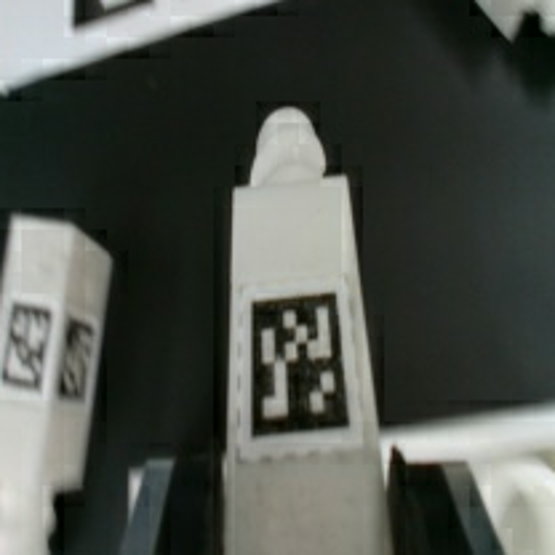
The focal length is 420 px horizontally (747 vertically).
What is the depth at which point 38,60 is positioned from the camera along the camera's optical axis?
0.237 metres

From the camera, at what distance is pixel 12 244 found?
7.28 inches

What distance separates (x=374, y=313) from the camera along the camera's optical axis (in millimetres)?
184

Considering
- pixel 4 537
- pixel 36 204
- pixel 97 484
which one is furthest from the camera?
pixel 36 204

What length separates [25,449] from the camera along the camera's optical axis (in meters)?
0.172

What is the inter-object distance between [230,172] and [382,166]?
0.073 m

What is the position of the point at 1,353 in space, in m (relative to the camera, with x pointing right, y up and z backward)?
(-0.116, -0.018, -0.179)

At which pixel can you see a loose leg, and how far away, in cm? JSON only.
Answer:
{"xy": [44, 348], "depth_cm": 17.6}

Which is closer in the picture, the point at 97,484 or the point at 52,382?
the point at 52,382

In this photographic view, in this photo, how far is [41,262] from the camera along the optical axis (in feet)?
0.595

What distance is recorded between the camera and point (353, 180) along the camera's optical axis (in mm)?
194

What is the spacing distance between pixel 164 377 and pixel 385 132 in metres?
0.121

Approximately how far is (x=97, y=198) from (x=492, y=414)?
0.192 metres

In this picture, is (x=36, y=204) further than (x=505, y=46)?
Yes

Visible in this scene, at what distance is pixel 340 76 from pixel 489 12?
69mm

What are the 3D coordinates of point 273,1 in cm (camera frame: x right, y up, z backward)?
(-0.2, 8.0, -21.7)

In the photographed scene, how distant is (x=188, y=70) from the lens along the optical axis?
21.9 cm

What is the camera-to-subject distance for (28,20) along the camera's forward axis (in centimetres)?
24.4
